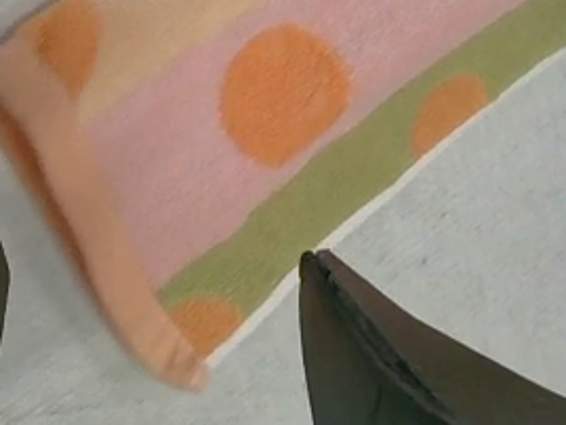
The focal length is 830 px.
Now determine: the point at (367, 297) or the point at (316, 165), which is farther from the camera? Reply in plain English.
Answer: My answer is the point at (316, 165).
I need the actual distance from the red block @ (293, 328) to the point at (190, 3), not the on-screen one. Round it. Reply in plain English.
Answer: This image doesn't seem to have a red block in it.
how far is it the point at (41, 400) to the point at (66, 268)
Round it. Reply in plain English.
Answer: Around 4 cm, point to point.
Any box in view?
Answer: no
Depth to the striped towel @ (350, 57), please. Round it. Reply in plain English.
Answer: The depth is 28 cm.
